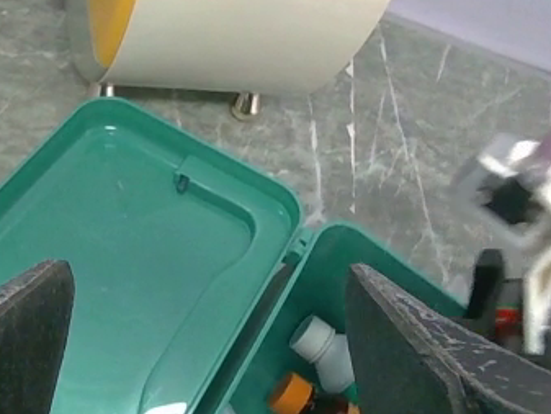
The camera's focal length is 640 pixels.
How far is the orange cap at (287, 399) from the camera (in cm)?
40.7
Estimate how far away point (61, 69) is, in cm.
51.1
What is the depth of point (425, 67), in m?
0.677
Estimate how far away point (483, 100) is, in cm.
68.6
